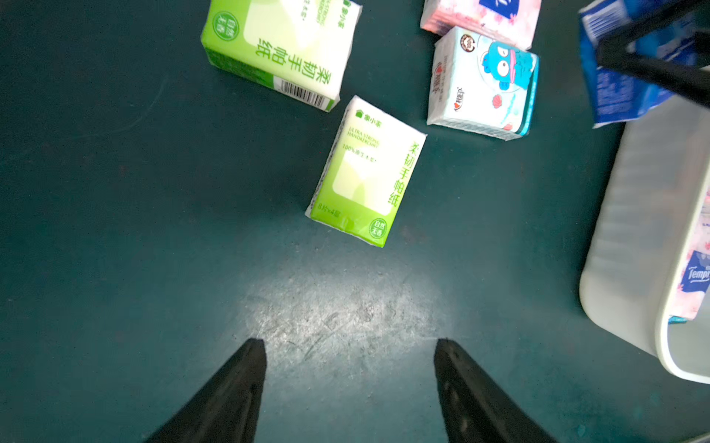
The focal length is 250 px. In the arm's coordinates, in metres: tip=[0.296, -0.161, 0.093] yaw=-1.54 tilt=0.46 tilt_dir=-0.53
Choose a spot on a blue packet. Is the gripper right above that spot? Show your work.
Blue packet: at (622, 97)
Where the gripper would land: (323, 282)
Offset right in the image ~ 0.169 m
Offset up in the image ~ 0.110 m
Image right, in the arm's axes = (cos(yaw), sin(yaw)) = (cos(-1.54), sin(-1.54)) = (0.031, -1.000)
Image up, in the arm's axes = (-sin(yaw), cos(yaw)) = (1.000, 0.031)
Move = offset right * image right + offset up * image up = 0.169 * (0.031, -1.000) + 0.110 * (1.000, 0.031) = (0.115, -0.166) m
Goal = tip + move = (0.296, -0.161) + (0.115, -0.166) = (0.411, -0.327) m
Distance to move = sqrt(0.115**2 + (-0.166)**2) = 0.202 m
Lined up (within 0.02 m)? 0.202 >= 0.02, so no
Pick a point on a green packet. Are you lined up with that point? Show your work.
Green packet: at (375, 150)
Where the gripper would land: (323, 282)
Offset right in the image ~ 0.029 m
Offset up in the image ~ 0.082 m
Image right, in the arm's axes = (cos(yaw), sin(yaw)) = (cos(-1.54), sin(-1.54)) = (0.031, -1.000)
Image up, in the arm's axes = (-sin(yaw), cos(yaw)) = (1.000, 0.031)
Move = offset right * image right + offset up * image up = 0.029 * (0.031, -1.000) + 0.082 * (1.000, 0.031) = (0.083, -0.026) m
Goal = tip + move = (0.296, -0.161) + (0.083, -0.026) = (0.379, -0.187) m
Distance to move = sqrt(0.083**2 + (-0.026)**2) = 0.087 m
Lined up (within 0.02 m)? 0.087 >= 0.02, so no
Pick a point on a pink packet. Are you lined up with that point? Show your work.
Pink packet: at (501, 19)
Where the gripper would land: (323, 282)
Offset right in the image ~ 0.111 m
Offset up in the image ~ 0.161 m
Image right, in the arm's axes = (cos(yaw), sin(yaw)) = (cos(-1.54), sin(-1.54)) = (0.031, -1.000)
Image up, in the arm's axes = (-sin(yaw), cos(yaw)) = (1.000, 0.031)
Move = offset right * image right + offset up * image up = 0.111 * (0.031, -1.000) + 0.161 * (1.000, 0.031) = (0.164, -0.106) m
Goal = tip + move = (0.296, -0.161) + (0.164, -0.106) = (0.460, -0.267) m
Distance to move = sqrt(0.164**2 + (-0.106)**2) = 0.195 m
Lined up (within 0.02 m)? 0.195 >= 0.02, so no
